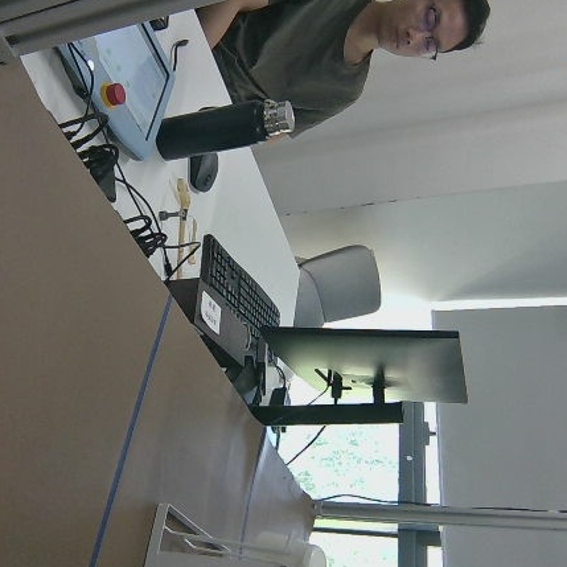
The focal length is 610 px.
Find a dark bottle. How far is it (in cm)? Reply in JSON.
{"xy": [242, 124], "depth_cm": 97.4}
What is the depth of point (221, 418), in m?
0.94
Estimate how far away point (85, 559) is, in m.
0.60
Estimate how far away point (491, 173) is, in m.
2.21
